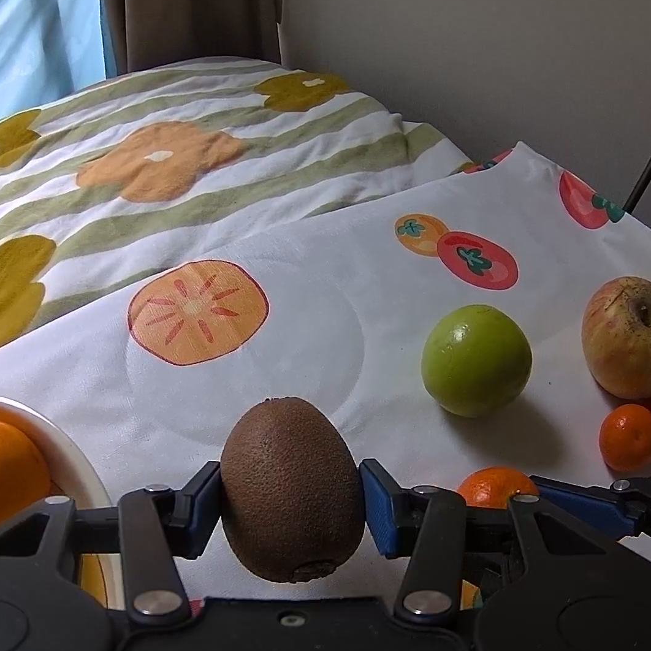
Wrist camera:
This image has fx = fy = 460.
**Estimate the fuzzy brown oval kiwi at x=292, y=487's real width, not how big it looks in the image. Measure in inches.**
I'd say 1.7 inches.

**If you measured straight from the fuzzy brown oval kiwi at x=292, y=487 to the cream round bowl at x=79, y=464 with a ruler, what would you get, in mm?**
Best guess: 95 millimetres.

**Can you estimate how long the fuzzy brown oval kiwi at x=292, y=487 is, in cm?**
Roughly 6.0 centimetres at its longest.

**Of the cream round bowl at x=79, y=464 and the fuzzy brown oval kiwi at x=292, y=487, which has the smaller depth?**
The fuzzy brown oval kiwi is nearer the lens.

